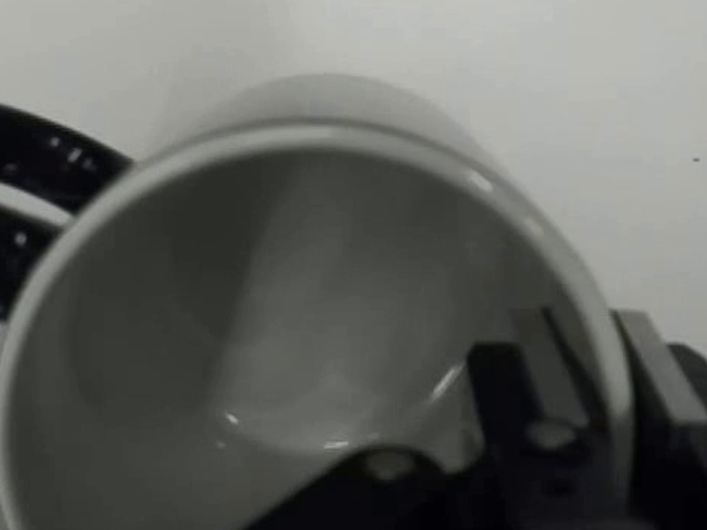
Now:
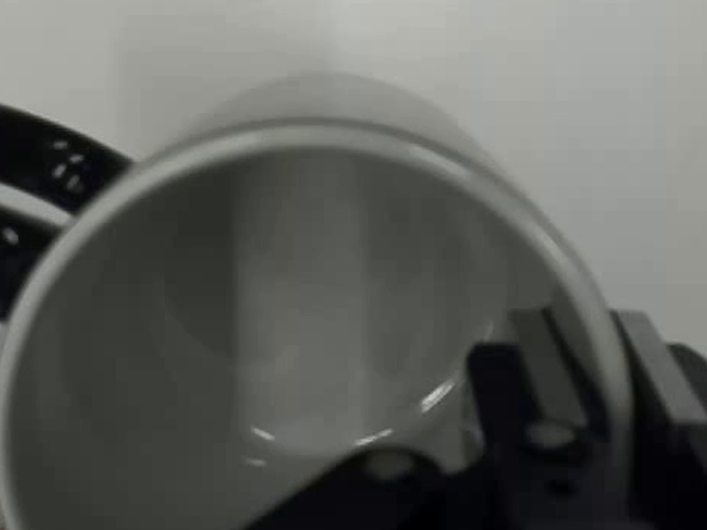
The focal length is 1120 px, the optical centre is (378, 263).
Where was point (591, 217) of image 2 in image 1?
out of view
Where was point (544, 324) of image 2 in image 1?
on the gripper
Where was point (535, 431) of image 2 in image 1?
on the gripper
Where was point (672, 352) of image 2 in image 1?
on the gripper
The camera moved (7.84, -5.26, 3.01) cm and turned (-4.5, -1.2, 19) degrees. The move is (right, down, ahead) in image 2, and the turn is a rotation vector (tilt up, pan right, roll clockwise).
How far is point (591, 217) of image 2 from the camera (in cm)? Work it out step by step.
Same point in image 1: out of view, so can't triangulate
Depth by eye: about 31.5 cm
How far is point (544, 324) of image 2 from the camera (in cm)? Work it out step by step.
Same point in image 1: it moves with the camera, so can't triangulate
Depth by eye: about 16.3 cm
